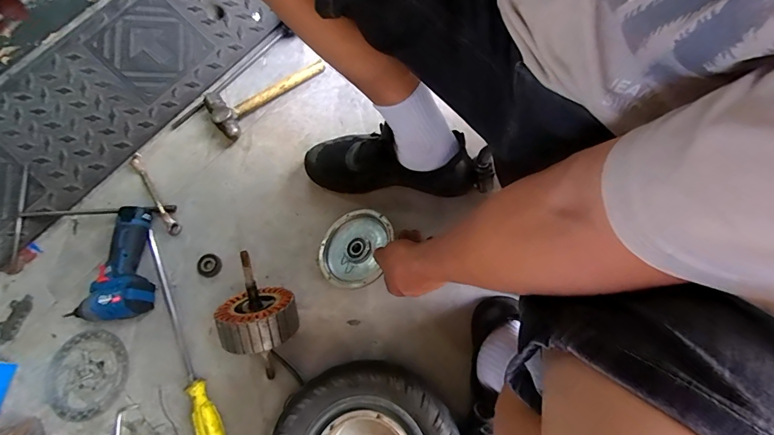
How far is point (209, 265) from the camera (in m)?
0.67
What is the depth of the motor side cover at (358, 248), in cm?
64.2
